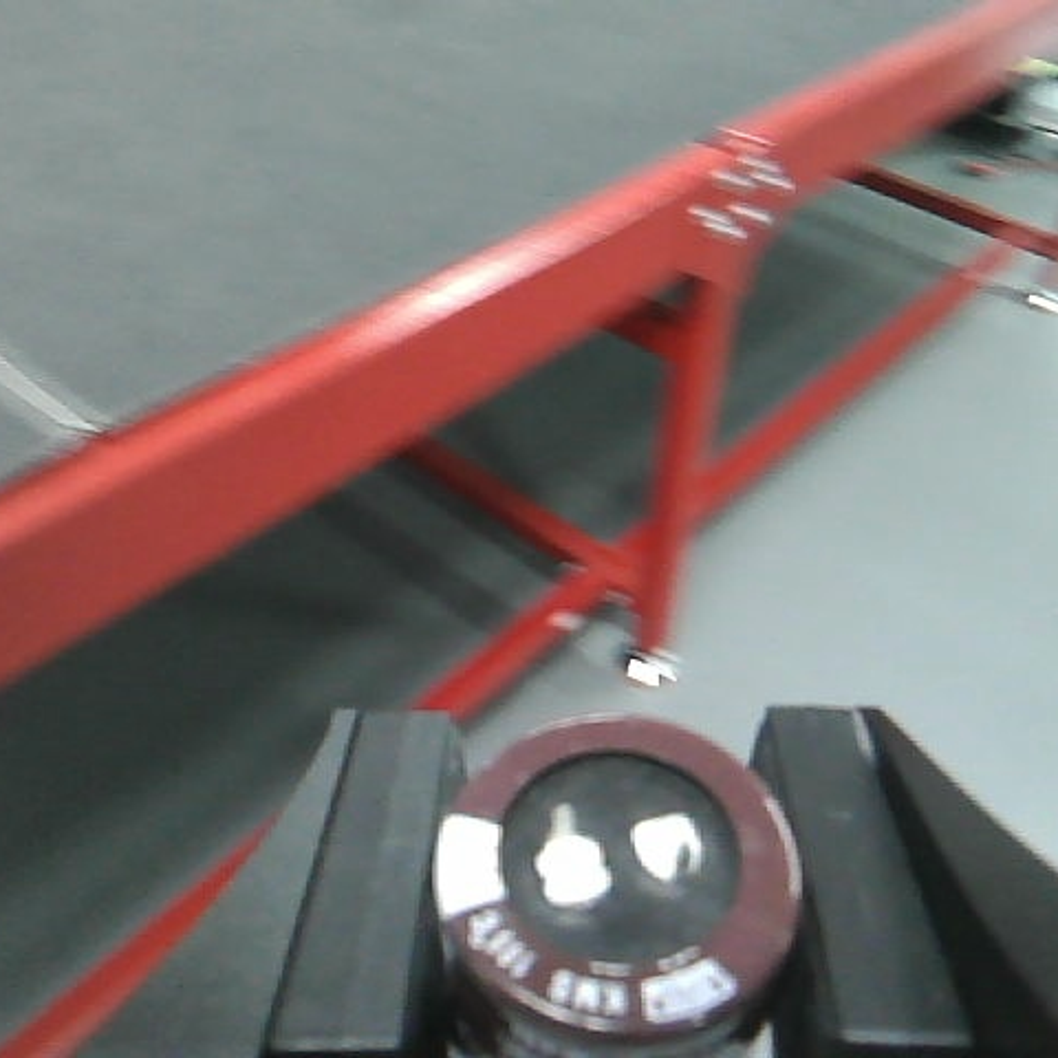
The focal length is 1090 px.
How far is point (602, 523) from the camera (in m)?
1.67
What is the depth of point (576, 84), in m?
1.08
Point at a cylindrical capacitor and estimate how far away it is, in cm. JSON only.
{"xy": [618, 873], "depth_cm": 9.2}
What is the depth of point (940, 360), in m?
2.01
